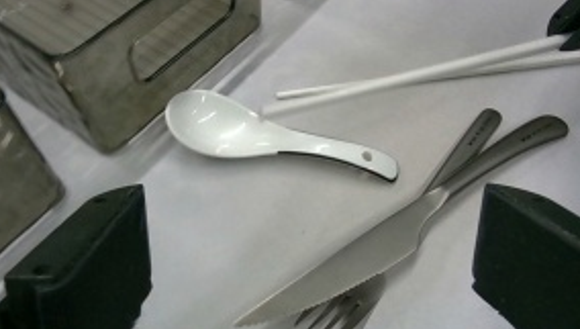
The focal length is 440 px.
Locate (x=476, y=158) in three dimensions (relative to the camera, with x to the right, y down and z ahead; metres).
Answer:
(0.107, -0.003, 0.257)

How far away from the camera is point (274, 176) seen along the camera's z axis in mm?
254

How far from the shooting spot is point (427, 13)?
0.339 m

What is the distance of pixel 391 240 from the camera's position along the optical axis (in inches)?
8.60

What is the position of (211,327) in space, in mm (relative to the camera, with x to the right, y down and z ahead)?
(-37, 77, 205)

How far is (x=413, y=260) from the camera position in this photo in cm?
22.8

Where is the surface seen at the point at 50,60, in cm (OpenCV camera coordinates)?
(-10.7, -4.6, 19.5)

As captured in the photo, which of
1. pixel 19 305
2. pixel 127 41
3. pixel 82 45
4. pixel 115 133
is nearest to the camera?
pixel 19 305

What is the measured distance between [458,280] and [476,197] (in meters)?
0.053

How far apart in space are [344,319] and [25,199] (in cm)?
16.7

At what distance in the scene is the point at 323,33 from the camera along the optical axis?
0.323 m

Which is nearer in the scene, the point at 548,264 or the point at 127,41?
the point at 548,264

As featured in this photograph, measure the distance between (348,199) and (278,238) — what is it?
0.045 meters

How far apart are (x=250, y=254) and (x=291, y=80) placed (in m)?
0.124

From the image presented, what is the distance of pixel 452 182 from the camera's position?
0.803ft

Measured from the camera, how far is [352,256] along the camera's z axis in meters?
0.210

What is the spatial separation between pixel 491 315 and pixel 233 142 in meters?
0.159

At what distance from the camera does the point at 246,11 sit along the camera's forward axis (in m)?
0.295

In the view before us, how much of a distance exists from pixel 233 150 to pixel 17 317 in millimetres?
189

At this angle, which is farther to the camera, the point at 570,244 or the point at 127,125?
the point at 127,125

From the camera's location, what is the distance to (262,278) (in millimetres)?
220

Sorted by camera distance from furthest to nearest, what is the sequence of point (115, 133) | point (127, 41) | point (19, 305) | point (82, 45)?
point (115, 133)
point (127, 41)
point (82, 45)
point (19, 305)

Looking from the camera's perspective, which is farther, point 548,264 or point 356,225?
point 356,225
